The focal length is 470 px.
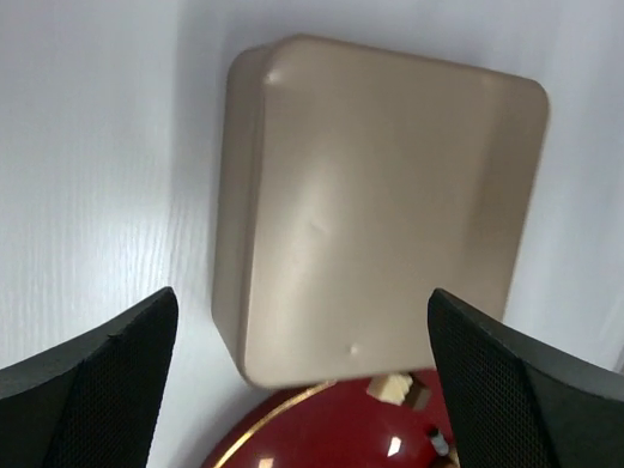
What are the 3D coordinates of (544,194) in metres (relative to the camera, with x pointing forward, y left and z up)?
(0.387, -0.192, 0.033)

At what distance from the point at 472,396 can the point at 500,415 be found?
16mm

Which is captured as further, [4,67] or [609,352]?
[609,352]

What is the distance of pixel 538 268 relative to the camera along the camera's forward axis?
407 mm

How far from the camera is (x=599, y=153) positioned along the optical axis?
401mm

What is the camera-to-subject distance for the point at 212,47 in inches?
10.20

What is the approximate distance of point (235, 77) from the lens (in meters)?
0.25

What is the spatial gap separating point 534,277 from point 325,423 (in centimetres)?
22.0

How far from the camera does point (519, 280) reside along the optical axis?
1.318 feet

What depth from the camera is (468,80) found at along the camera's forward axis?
25.3 cm

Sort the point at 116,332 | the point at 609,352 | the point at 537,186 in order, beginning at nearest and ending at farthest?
the point at 116,332 < the point at 537,186 < the point at 609,352

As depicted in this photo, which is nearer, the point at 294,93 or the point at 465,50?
the point at 294,93

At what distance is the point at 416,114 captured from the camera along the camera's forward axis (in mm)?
245

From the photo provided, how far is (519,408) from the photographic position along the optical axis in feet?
0.28

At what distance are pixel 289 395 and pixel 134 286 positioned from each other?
126 mm

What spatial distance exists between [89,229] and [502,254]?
0.24 metres

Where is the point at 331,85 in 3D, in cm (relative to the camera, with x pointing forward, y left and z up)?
(22.3, -0.9, 7.0)

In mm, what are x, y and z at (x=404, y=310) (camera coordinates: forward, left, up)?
(273, -54, -45)

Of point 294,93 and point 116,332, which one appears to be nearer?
point 116,332

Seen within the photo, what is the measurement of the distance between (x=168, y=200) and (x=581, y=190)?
0.34 meters

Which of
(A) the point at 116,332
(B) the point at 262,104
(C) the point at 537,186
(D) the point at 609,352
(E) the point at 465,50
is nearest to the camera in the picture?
(A) the point at 116,332

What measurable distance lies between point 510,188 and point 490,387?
0.21 metres

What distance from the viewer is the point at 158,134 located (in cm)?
25.9
